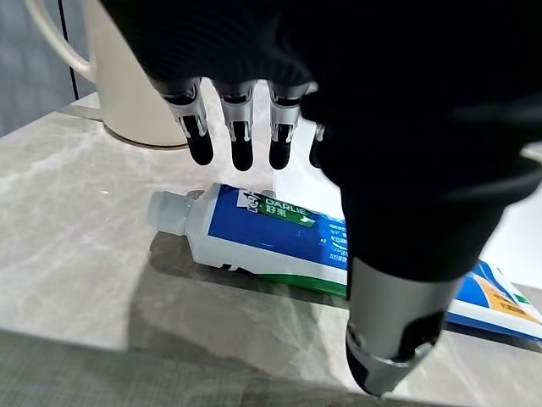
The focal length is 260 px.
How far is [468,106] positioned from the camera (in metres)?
0.041

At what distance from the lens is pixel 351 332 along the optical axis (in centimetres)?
7.1

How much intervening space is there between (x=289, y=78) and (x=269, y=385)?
0.106 metres

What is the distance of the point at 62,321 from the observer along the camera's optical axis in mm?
97

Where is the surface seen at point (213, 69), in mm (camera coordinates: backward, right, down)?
(-69, -16, -39)

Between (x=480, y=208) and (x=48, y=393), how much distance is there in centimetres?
12.3

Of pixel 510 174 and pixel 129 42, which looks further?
pixel 129 42

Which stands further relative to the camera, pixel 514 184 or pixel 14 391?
pixel 14 391

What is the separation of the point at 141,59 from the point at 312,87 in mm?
49

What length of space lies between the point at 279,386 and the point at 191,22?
115 mm

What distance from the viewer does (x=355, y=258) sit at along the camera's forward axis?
59 millimetres

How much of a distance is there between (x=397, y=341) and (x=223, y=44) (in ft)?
0.264

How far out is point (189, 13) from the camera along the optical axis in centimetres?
5.2

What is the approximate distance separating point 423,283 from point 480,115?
0.103ft

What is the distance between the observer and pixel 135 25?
0.058 metres

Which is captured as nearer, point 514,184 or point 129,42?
point 514,184

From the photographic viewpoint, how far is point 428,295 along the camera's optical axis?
0.181ft

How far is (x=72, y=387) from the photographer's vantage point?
0.083 m

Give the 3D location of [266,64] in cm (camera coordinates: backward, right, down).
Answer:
(-6.6, -0.3, -3.9)

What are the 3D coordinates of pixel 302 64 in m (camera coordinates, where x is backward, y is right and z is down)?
(-0.058, 0.006, -0.034)

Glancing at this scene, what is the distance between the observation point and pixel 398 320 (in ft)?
0.196
